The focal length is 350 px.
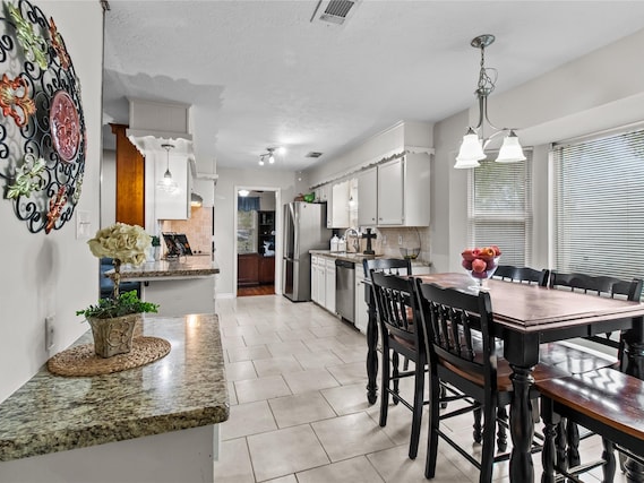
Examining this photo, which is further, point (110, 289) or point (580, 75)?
point (110, 289)

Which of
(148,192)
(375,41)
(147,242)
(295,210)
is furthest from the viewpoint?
(295,210)

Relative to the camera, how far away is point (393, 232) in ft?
16.0

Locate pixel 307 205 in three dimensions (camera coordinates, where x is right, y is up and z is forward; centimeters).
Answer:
(-26, 65, 637)

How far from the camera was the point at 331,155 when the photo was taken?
5.78 meters

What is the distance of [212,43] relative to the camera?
2392 mm

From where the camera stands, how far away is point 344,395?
9.06 feet

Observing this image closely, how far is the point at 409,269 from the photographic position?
10.7 feet

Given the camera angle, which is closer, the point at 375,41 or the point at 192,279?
the point at 375,41

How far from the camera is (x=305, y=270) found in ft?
20.8

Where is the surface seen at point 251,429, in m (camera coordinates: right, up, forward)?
(-0.45, -1.22, 2.30)

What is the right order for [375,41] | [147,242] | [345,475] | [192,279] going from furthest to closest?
[192,279] > [375,41] > [345,475] > [147,242]

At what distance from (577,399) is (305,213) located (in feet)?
17.4

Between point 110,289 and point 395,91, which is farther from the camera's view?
point 110,289

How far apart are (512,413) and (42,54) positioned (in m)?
2.14

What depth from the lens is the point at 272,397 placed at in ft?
8.97

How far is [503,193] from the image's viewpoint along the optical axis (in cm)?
354

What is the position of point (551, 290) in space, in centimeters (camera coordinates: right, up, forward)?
(151, -32, 230)

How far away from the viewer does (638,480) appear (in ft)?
4.73

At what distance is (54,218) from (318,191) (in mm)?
5803

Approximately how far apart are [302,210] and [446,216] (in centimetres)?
310

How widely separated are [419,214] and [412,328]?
1.96 m

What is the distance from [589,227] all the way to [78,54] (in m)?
3.65
